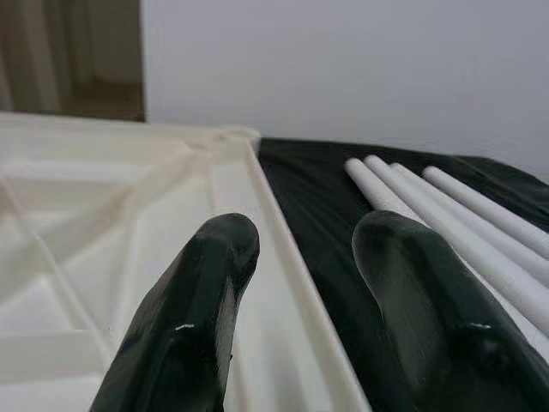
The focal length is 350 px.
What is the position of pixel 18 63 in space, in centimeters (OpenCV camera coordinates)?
(-66.3, -36.3, 87.8)

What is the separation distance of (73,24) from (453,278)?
3.253 ft

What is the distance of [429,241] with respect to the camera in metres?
0.073

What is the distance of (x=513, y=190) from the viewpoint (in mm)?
506

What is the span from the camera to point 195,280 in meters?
0.065

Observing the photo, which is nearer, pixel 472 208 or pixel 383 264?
pixel 383 264

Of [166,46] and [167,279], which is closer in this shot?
[167,279]

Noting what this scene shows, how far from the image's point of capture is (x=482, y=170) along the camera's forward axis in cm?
56.9

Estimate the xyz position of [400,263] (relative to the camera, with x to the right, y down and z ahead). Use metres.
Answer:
(0.026, 0.013, 0.075)

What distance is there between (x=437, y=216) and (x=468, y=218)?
0.040m

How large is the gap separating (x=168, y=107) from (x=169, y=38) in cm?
9.0

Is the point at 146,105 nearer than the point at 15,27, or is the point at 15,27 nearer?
the point at 146,105

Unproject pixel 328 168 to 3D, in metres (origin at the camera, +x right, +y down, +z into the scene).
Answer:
(0.068, -0.051, 0.480)

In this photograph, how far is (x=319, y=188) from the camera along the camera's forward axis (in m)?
0.436

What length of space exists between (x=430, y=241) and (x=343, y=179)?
391mm

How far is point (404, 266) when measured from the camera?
7.3 centimetres

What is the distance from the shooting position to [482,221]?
357mm

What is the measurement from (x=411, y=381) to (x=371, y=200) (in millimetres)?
343

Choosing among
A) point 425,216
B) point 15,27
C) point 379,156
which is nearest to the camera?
point 425,216

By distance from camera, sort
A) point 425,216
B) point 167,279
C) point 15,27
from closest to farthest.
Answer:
point 167,279
point 425,216
point 15,27

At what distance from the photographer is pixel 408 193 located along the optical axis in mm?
393

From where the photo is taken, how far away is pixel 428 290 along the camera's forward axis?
6.5 centimetres

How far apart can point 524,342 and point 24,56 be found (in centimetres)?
114.0
